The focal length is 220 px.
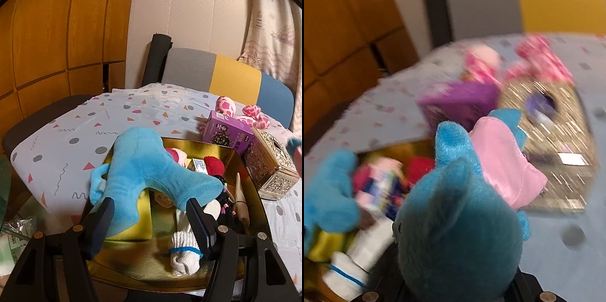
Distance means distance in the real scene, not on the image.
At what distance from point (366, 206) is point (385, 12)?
144.8cm

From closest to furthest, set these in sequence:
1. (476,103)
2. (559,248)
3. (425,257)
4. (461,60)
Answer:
(425,257)
(559,248)
(476,103)
(461,60)

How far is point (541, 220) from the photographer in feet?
0.823

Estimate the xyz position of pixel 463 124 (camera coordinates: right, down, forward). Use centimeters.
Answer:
(1.3, -4.1, 33.8)

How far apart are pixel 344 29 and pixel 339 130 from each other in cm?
76.5

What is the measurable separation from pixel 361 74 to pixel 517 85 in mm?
1155

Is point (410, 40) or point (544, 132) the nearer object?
point (544, 132)

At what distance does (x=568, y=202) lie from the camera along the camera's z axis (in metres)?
0.221

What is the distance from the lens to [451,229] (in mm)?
66

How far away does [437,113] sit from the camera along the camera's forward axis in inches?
13.74

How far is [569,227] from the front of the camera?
0.232 m

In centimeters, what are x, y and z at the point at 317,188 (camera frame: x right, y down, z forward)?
(-20.0, 4.5, 27.5)

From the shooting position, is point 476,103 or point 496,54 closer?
point 476,103

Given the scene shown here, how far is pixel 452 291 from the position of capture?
0.068 meters

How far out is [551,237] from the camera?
9.07 inches

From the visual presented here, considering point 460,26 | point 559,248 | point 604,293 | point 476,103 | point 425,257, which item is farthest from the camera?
point 460,26

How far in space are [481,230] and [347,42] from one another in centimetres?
134.5

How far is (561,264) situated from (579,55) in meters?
0.636

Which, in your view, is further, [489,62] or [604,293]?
[489,62]

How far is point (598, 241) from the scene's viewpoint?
0.207 m

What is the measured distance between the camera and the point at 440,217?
0.065 m

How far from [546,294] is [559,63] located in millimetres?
394

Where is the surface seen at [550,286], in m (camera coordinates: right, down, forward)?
(0.104, 0.139, 0.187)
